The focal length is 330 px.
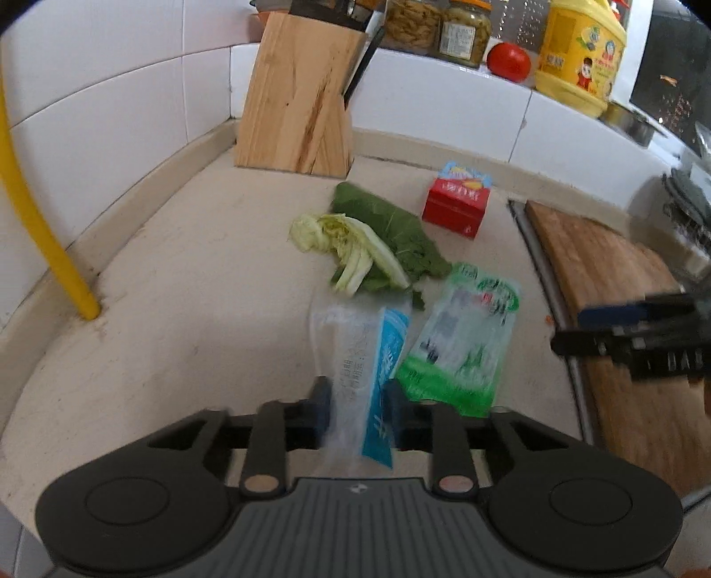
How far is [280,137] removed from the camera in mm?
365

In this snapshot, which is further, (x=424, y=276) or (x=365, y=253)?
(x=424, y=276)

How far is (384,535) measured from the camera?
0.046 meters

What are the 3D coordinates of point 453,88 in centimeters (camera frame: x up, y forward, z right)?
(31.0, 38.1, 13.5)

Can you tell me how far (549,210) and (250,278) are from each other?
0.385m

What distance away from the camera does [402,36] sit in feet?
1.153

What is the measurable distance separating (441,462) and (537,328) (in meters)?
0.245

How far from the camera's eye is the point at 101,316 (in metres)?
0.215

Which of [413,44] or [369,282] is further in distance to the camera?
[413,44]

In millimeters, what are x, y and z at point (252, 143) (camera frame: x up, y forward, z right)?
(211, 374, -135)

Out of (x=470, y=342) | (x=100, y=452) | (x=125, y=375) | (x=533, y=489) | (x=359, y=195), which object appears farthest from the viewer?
(x=359, y=195)

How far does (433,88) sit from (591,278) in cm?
32.7

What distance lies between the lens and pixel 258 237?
30.4cm

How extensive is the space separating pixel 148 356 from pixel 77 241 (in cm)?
14.1

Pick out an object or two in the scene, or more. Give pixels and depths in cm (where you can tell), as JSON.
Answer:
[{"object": "counter", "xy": [177, 311], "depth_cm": 23.1}, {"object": "clear-and-blue wrapper", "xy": [371, 356]}]

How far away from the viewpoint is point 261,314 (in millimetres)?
242

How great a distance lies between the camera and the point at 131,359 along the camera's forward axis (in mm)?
197

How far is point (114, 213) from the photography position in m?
0.253
